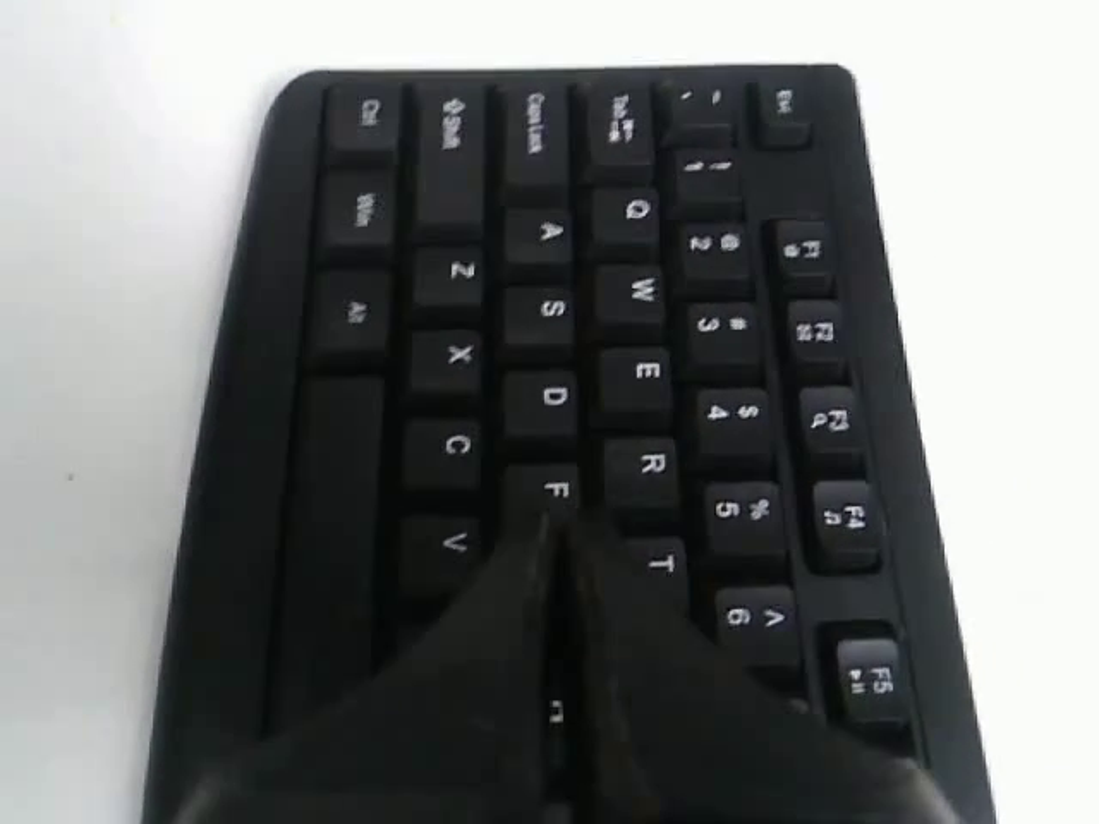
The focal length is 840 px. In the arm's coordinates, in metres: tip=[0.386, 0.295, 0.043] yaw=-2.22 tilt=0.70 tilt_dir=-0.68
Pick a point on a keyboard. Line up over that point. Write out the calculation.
Keyboard: at (524, 296)
Where the gripper would land: (548, 628)
Offset right in the image ≈ -0.007 m
Offset up in the image ≈ 0.067 m
Image right, in the arm's axes = (cos(yaw), sin(yaw)) = (cos(-2.22), sin(-2.22)) = (-0.605, -0.797)
Image up, in the arm's axes = (-sin(yaw), cos(yaw)) = (0.797, -0.605)
Move = offset right × image right + offset up × image up = -0.007 × (-0.605, -0.797) + 0.067 × (0.797, -0.605) = (0.058, -0.035) m
Goal = tip + move = (0.386, 0.295) + (0.058, -0.035) = (0.444, 0.260) m
Length of the move = √(0.058² + (-0.035)²) = 0.068 m
Lined up before the move (within 0.02 m)? 0.068 ≥ 0.02, so no
